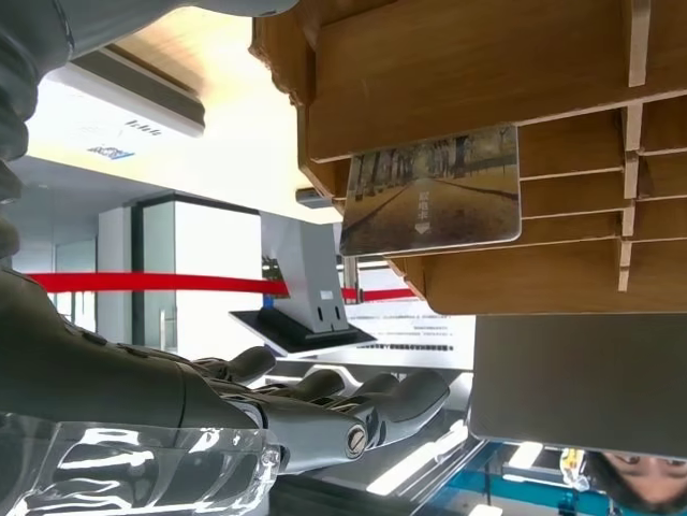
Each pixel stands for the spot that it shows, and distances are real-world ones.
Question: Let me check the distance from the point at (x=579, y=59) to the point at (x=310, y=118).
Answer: approx 3.4 inches

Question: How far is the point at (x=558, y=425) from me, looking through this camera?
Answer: That's 12.0 inches.

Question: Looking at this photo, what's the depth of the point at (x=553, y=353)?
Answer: It's roughly 12.7 inches from the lens.

